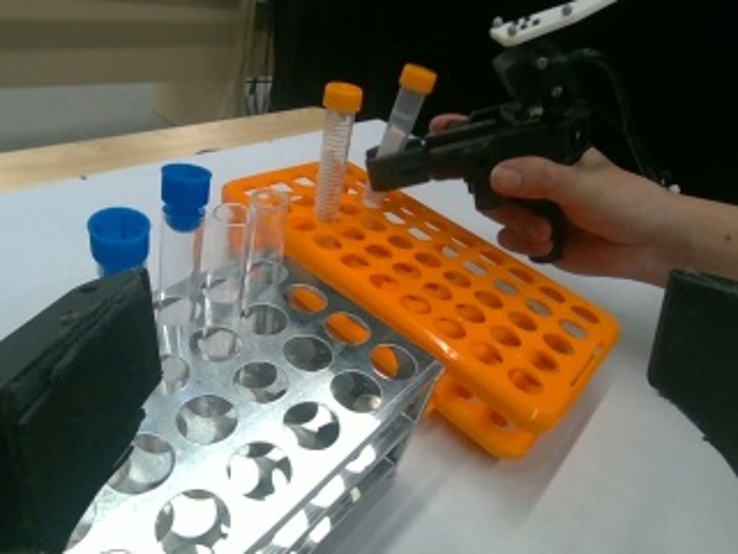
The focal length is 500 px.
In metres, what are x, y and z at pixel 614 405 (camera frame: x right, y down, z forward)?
(0.155, 0.081, 0.320)

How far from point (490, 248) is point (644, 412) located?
5.58 inches

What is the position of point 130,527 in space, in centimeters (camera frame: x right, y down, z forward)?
(-5.9, 6.2, 12.1)

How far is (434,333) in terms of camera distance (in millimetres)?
253

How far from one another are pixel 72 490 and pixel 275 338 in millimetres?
123

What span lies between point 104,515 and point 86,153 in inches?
16.79

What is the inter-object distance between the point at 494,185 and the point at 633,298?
0.695 feet

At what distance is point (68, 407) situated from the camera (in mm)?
62

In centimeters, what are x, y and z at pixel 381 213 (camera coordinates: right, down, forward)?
(0.9, -4.4, 34.8)

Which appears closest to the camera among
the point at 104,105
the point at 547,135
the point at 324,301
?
the point at 324,301

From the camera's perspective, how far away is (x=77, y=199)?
35.8 cm

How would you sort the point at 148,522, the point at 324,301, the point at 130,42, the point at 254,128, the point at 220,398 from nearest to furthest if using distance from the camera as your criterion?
the point at 148,522, the point at 220,398, the point at 324,301, the point at 254,128, the point at 130,42

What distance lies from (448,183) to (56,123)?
1.945m

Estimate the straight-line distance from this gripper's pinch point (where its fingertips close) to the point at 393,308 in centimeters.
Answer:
15.1

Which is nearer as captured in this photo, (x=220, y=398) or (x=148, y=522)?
(x=148, y=522)

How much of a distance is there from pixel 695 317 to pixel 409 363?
0.126 meters

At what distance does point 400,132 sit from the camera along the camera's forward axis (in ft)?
1.046

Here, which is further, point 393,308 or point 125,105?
point 125,105

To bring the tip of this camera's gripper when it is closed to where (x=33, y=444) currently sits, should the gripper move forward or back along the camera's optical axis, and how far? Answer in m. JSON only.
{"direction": "back", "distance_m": 0.056}

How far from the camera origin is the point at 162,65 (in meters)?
1.614

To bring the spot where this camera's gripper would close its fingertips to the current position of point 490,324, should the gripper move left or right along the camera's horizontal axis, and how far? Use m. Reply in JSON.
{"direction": "right", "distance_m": 0.060}

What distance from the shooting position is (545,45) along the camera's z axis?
11.67 inches

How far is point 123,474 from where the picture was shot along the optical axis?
133 millimetres

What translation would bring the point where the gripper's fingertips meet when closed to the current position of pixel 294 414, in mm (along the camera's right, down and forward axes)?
(-31, 44, 54)

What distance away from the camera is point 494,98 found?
1.187m

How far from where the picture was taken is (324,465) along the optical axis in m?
0.151

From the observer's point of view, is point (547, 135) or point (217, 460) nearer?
point (217, 460)
